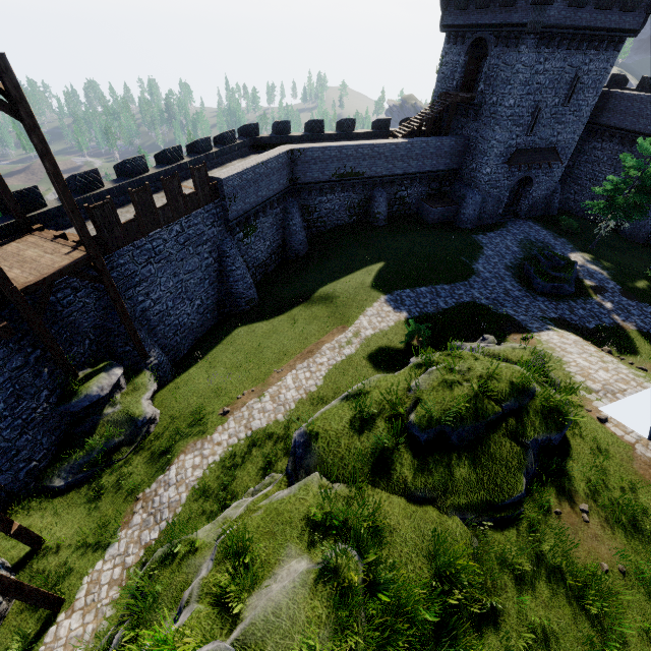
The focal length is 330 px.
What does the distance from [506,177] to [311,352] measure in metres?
25.4

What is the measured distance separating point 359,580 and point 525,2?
33.5 meters

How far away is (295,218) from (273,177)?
4.41 m

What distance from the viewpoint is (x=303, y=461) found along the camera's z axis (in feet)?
29.4

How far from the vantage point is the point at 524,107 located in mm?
25781

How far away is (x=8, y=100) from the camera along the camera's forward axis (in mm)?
9688

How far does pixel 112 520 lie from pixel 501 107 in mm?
35411

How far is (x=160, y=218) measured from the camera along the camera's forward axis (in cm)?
1636

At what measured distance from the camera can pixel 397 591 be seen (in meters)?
6.15

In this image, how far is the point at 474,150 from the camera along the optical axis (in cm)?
2897

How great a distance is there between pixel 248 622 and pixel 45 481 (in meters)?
11.6

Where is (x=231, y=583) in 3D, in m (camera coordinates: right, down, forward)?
(-1.82, 5.00, 6.31)

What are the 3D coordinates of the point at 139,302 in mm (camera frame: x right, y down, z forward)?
(-9571, -1180, 16781)

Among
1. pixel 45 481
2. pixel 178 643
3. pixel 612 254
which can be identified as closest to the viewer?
pixel 178 643

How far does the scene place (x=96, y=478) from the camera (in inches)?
517

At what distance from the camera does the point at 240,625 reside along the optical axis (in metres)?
5.61

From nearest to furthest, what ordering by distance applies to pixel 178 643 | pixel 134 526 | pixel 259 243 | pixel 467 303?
pixel 178 643, pixel 134 526, pixel 467 303, pixel 259 243

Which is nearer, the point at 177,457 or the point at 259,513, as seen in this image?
the point at 259,513

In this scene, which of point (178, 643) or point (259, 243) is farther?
point (259, 243)

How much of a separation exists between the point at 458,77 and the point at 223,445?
114 ft

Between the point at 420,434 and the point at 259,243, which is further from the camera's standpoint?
the point at 259,243

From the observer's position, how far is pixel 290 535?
6965 mm

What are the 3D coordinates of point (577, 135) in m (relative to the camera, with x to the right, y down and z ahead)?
(22.77, -17.16, 29.44)
